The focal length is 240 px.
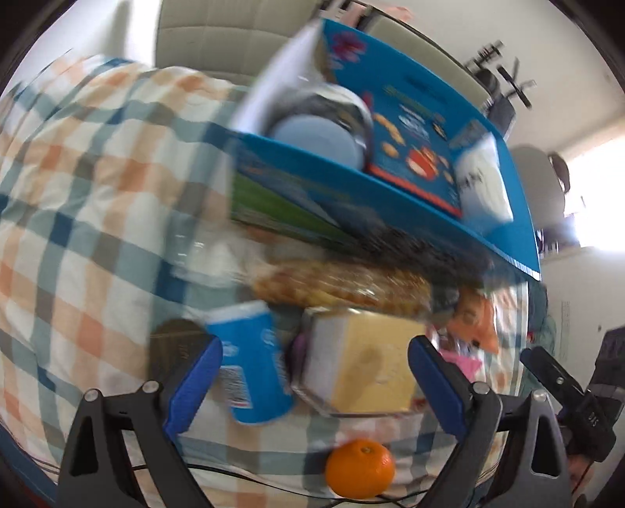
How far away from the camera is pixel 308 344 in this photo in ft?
0.596

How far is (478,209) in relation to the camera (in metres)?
0.226

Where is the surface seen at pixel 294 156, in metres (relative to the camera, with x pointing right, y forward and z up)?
(-0.010, 0.115, 0.056)

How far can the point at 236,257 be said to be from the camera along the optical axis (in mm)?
195

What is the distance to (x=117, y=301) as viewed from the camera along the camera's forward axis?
0.466 ft

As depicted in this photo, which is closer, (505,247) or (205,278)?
(205,278)

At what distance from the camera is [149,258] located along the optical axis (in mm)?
161

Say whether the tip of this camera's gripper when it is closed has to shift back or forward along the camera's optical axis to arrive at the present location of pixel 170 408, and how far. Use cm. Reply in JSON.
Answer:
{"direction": "back", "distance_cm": 7.2}

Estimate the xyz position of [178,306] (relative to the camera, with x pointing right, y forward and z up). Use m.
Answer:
(-0.108, 0.168, -0.034)

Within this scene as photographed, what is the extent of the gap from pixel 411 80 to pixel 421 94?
0.025m

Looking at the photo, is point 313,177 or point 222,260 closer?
point 313,177

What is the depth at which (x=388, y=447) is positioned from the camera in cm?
21.0

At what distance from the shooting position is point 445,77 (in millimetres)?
376

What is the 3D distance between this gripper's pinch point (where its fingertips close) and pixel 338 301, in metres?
0.072

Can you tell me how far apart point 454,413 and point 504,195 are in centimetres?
26.5

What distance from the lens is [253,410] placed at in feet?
0.487

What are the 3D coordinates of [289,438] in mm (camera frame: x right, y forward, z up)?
(-22, 178, -161)

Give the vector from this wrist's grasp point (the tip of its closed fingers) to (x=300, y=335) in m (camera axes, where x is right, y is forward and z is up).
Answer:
(-0.011, 0.064, -0.024)

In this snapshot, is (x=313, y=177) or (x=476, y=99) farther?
(x=476, y=99)

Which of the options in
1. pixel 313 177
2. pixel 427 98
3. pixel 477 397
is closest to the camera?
pixel 477 397

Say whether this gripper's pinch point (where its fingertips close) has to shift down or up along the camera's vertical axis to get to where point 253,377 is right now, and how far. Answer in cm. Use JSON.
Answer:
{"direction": "down", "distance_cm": 4.6}

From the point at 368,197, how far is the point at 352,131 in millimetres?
73

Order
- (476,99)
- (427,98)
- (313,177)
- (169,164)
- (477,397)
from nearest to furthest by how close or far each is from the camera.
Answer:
(477,397)
(313,177)
(169,164)
(427,98)
(476,99)

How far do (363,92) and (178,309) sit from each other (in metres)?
0.326

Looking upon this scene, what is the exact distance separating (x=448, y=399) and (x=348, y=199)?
0.120 meters

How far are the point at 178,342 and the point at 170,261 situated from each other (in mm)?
66

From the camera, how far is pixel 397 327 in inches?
5.96
